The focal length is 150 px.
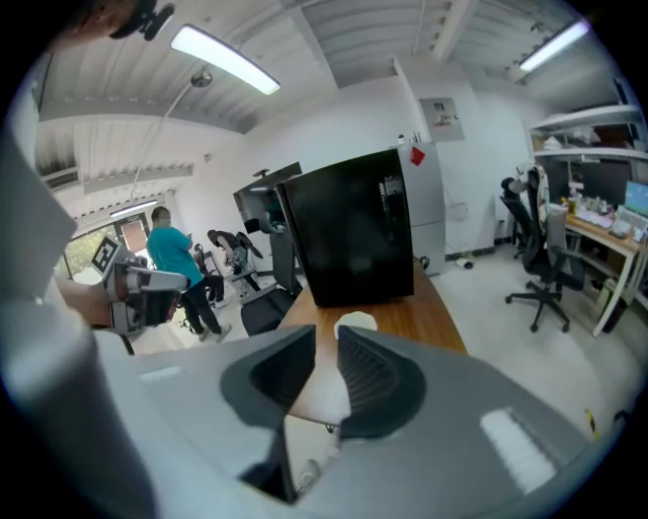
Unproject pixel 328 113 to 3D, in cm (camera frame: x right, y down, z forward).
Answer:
(2.8, -187.1, 159.3)

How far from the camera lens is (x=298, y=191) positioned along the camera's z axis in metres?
0.433

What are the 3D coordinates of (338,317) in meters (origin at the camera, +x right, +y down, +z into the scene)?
(0.044, 0.229, 0.520)

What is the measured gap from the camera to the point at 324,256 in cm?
49.8

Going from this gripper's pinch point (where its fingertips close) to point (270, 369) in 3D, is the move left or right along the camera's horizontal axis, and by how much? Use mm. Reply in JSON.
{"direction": "left", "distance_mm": 22}

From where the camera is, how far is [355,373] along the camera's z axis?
0.095 meters

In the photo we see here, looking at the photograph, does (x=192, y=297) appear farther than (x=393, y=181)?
Yes

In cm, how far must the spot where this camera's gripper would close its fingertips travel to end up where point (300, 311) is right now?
54.1

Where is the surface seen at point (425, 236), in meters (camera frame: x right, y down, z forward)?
(1.067, -0.185, 1.464)

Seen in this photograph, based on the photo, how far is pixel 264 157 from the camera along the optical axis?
6.599 feet

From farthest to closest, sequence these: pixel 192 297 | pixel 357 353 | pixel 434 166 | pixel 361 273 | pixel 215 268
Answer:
1. pixel 215 268
2. pixel 192 297
3. pixel 434 166
4. pixel 361 273
5. pixel 357 353

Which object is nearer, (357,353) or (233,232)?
(357,353)

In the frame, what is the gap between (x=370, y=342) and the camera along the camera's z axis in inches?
3.31

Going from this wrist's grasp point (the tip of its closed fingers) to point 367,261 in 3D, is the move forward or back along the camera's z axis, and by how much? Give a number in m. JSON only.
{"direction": "forward", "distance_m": 0.364}

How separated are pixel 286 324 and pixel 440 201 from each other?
1.734 meters

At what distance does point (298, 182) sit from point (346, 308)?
0.466 meters

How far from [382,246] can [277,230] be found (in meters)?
0.773

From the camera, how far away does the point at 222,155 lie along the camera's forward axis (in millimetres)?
2159

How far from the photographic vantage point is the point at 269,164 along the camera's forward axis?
2.035 m

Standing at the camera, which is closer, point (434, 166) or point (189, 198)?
point (434, 166)

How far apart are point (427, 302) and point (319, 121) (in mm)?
2333

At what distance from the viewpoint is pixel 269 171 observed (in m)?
2.069

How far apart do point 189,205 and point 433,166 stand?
4.510m

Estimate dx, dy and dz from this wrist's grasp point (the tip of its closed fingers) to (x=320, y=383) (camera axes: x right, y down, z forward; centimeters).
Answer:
(-0.8, 26.9, 20.4)

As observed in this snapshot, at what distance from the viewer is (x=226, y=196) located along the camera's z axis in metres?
2.410

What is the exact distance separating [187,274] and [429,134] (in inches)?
131.03

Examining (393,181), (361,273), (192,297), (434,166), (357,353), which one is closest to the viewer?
(357,353)
